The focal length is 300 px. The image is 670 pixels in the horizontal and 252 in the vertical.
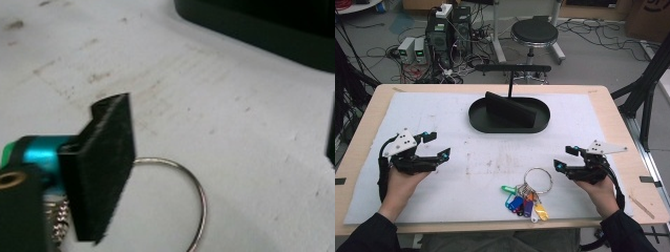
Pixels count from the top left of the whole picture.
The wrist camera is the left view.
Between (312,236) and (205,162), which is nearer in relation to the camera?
(312,236)

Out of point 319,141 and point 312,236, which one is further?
point 319,141

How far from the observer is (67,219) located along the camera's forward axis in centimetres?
18.4

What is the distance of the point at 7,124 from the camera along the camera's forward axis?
0.887 ft

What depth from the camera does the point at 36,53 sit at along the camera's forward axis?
13.97 inches

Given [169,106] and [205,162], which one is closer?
[205,162]

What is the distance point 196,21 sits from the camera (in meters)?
0.322

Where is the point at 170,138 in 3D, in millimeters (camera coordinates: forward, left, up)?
(215, -3, -9)

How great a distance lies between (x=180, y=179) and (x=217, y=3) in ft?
0.810

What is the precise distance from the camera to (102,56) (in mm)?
320

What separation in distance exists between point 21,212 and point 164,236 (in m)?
0.113

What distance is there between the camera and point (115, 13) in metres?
0.393

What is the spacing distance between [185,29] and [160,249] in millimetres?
237

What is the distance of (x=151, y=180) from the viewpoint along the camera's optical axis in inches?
7.56

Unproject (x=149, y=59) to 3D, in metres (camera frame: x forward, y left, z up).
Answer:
(0.296, 0.016, 0.064)

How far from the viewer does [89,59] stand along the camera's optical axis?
0.322 metres

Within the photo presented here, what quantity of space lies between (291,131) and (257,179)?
0.045 meters
